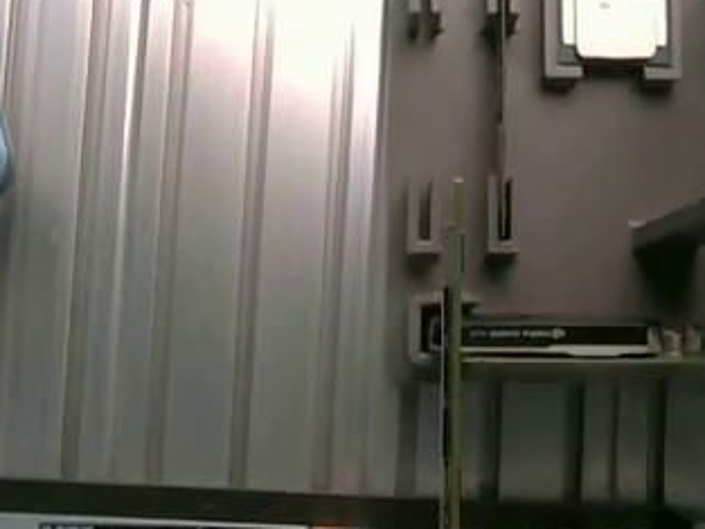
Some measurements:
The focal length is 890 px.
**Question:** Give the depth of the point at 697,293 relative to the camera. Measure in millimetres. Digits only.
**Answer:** 407

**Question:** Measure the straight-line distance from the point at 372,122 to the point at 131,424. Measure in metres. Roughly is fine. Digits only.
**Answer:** 0.18

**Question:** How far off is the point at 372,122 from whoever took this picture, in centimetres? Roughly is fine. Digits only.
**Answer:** 43

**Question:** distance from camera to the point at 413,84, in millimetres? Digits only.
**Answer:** 423

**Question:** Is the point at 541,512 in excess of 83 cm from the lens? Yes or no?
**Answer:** no

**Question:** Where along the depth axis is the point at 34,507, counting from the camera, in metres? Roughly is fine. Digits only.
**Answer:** 0.40

